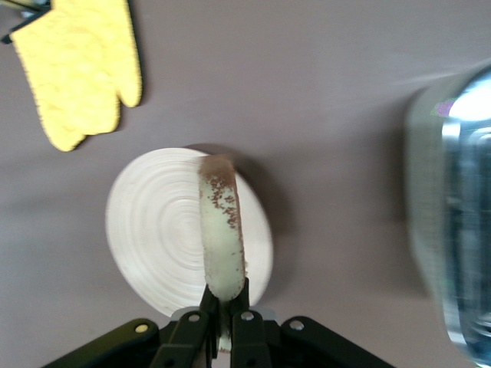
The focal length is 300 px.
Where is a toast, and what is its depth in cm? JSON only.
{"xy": [220, 234], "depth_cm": 13.5}
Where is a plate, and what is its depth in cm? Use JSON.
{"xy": [161, 231], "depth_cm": 51.9}
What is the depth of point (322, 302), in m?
0.468
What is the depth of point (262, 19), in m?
0.405
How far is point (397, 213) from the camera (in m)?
0.401
